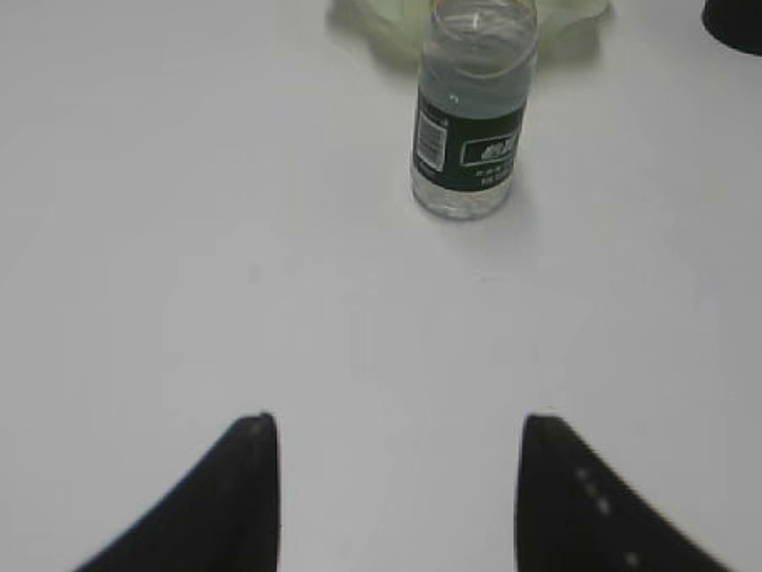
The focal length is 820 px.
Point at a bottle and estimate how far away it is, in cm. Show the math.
Location: (475, 74)
Edges: (423, 48), (534, 64)
Apparent size = sqrt((534 - 423)**2 + (64 - 48)**2) = 112 px
Real size ~ 5.5 cm
Depth = focal length * real size / apparent size = 820 * 5.5 / 112 = 40.3 cm
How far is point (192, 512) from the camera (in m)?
0.09
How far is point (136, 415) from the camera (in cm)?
38.6
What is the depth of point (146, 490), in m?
0.36
